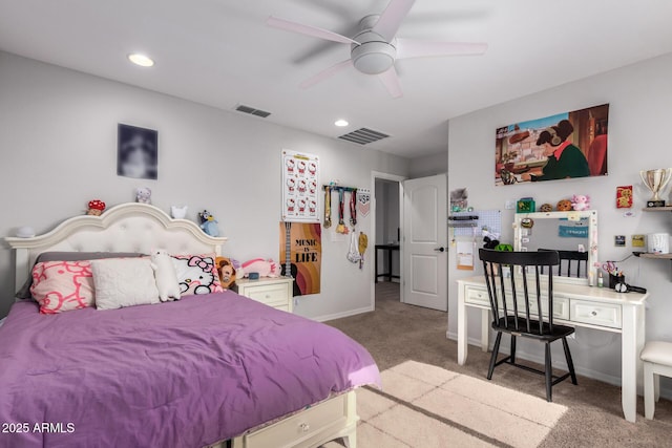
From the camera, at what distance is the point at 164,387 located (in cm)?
116

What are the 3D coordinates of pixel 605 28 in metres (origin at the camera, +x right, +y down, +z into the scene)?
(1.69, -1.23, 2.07)

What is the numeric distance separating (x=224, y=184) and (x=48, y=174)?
1.40m

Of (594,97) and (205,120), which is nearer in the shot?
(594,97)

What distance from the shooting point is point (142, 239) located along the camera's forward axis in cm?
287

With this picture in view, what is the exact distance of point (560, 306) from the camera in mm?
2367

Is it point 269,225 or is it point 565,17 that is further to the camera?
point 269,225

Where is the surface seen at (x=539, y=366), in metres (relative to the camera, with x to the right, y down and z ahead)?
(1.78, 1.25, 2.88)

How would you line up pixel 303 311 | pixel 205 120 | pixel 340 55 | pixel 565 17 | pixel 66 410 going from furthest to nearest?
pixel 303 311, pixel 205 120, pixel 340 55, pixel 565 17, pixel 66 410

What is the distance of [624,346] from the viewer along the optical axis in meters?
2.07

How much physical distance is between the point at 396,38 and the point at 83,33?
2.04 metres

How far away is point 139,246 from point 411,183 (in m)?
3.88

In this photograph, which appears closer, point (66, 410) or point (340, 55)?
point (66, 410)

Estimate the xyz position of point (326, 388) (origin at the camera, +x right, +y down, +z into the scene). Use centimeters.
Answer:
(-5, 76, 151)

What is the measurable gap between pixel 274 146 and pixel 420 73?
74.7 inches

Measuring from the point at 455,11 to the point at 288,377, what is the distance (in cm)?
216

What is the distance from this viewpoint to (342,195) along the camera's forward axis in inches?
178

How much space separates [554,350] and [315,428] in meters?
2.39

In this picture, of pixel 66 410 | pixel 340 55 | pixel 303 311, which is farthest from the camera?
pixel 303 311

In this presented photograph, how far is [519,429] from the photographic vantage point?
6.28 ft

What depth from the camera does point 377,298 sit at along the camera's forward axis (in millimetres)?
5727

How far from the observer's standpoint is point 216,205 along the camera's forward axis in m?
3.42

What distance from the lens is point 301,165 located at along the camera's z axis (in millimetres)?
4098
